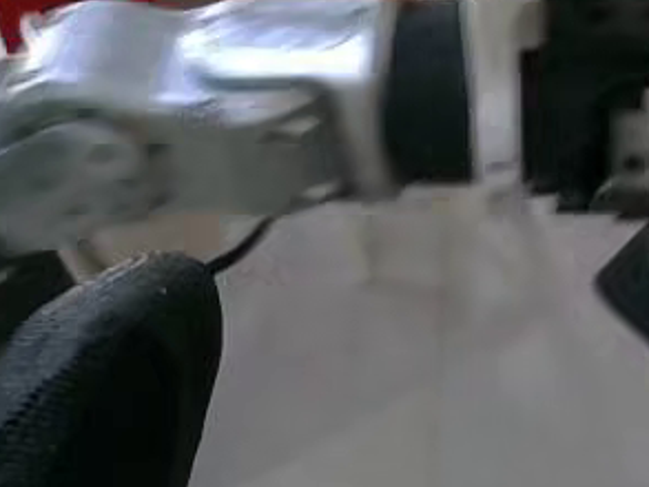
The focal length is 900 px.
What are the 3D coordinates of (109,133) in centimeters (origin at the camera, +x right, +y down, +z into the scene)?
(-5.7, -3.0, 24.7)

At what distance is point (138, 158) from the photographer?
0.818 ft

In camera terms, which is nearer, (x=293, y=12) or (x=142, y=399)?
(x=142, y=399)

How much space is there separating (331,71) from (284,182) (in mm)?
35

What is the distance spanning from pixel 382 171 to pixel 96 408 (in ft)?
0.547

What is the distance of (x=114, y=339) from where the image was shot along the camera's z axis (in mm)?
81

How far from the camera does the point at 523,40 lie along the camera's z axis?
0.206 metres

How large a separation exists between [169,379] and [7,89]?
18.8 cm

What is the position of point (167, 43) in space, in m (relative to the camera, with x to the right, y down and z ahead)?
(-0.043, -0.056, 0.252)

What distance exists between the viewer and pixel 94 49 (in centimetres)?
24.8

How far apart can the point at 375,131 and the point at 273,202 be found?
0.038 metres

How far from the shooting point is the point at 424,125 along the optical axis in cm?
22.5

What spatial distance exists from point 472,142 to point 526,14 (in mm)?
36

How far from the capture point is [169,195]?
25.8cm

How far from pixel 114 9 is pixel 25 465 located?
0.207m

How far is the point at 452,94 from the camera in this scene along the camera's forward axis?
0.720 ft

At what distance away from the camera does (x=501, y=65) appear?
8.26 inches

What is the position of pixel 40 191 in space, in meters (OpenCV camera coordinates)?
(-0.079, -0.015, 0.261)

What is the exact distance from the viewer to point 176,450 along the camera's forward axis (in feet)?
0.295
